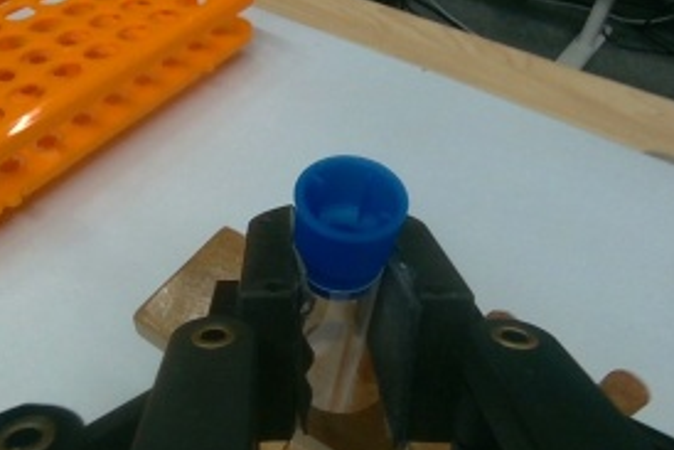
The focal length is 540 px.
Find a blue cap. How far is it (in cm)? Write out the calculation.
Location: (350, 195)
Edge pixels: (297, 221), (400, 226)
Size in pixels = √((400 − 297)² + (226 − 221)²) = 103 px
True size ≈ 1.5 cm
Distance from the camera = focal length × true size / size in pixels = 540 × 1.5 / 103 = 7.9 cm
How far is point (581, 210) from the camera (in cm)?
26.2
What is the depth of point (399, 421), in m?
0.081
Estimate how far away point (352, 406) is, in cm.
9.2
